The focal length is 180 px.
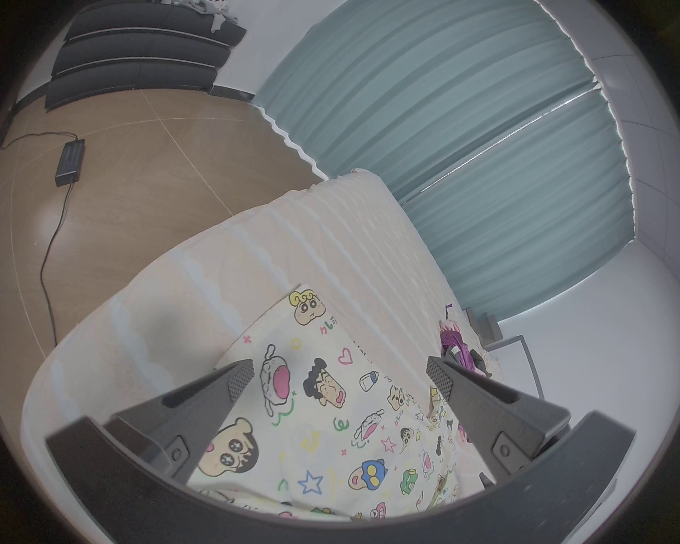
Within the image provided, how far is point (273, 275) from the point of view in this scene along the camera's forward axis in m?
0.203

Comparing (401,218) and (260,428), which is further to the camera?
(401,218)

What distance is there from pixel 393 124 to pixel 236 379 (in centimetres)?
158.4

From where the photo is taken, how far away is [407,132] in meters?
1.087

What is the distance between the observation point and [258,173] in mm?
917

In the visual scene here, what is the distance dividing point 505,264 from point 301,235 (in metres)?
1.880

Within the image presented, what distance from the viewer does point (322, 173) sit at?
1481 millimetres

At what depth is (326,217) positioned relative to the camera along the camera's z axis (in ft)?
1.163

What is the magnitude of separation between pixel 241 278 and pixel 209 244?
0.052 metres

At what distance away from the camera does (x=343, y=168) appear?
1390mm

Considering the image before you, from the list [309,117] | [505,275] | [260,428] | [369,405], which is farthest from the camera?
[505,275]

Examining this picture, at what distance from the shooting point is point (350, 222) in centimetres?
42.2

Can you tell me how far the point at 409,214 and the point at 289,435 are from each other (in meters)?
1.525

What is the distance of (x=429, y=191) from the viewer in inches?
48.91

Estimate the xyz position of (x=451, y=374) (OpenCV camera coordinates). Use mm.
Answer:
(50, 46, 66)

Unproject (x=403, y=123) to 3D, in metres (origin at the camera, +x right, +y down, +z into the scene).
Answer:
(0.469, -1.074, 1.065)

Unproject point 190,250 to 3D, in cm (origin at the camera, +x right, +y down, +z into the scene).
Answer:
(-15.0, -2.1, 15.3)

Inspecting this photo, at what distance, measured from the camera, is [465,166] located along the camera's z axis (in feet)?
3.440

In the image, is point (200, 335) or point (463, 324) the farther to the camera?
point (463, 324)

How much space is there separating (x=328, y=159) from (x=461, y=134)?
3.453 feet

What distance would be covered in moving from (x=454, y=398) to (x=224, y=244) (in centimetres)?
22.9

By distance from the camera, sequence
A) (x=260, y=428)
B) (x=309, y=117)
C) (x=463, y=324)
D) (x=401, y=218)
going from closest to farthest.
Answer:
(x=260, y=428) < (x=401, y=218) < (x=463, y=324) < (x=309, y=117)

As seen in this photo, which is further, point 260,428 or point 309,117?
point 309,117
